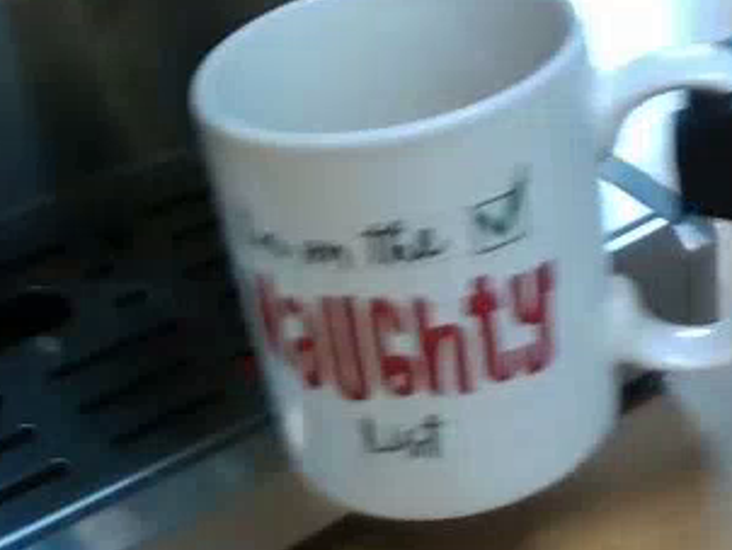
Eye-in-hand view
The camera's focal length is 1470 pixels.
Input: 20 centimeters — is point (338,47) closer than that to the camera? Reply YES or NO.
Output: NO
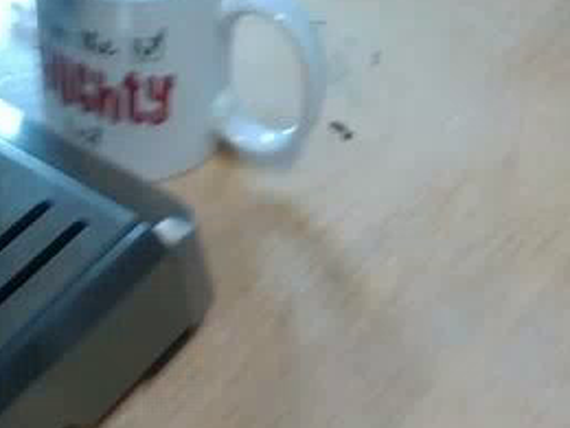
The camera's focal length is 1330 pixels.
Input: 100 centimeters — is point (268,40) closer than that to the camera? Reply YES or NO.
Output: YES
